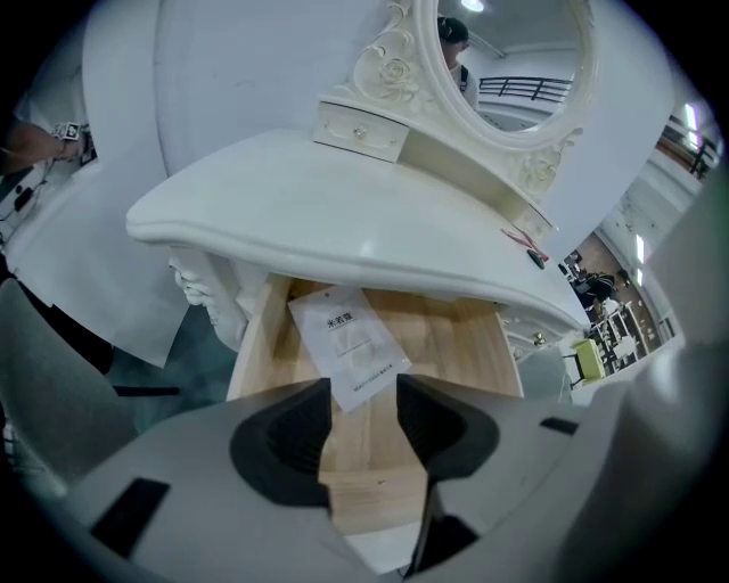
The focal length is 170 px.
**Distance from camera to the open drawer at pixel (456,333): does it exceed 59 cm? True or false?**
false

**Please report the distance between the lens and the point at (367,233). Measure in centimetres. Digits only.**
13.0

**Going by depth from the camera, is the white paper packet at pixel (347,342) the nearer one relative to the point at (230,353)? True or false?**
true

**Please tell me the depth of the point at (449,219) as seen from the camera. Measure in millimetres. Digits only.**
206

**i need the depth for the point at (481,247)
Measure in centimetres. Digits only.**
18.9

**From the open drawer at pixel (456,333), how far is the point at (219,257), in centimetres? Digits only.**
36.6

